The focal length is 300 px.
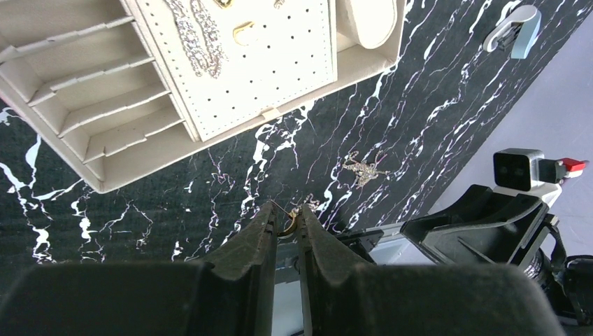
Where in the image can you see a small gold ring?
(289,225)

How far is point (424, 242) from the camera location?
27.0cm

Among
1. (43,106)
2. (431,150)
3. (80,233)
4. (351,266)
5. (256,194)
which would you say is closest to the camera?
(351,266)

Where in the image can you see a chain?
(189, 43)

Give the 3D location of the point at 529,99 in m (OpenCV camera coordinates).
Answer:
(0.468, -0.141, 0.587)

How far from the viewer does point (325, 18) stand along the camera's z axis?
0.185m

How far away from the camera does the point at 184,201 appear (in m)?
0.331

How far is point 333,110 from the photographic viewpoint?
352 mm

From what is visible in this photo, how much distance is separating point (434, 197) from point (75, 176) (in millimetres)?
679

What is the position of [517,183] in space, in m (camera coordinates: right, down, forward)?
(0.249, 0.014, 0.329)

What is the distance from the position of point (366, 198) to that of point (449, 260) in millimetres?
259

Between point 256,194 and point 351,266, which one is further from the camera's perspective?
point 256,194

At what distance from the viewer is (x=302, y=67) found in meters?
0.199

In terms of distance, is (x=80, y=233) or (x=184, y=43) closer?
(x=184, y=43)

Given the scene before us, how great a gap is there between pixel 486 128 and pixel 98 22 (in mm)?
650

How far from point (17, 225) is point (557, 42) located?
2.559ft

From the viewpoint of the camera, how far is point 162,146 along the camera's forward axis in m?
0.191

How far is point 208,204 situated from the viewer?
35.1 centimetres

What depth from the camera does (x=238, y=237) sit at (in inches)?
3.73
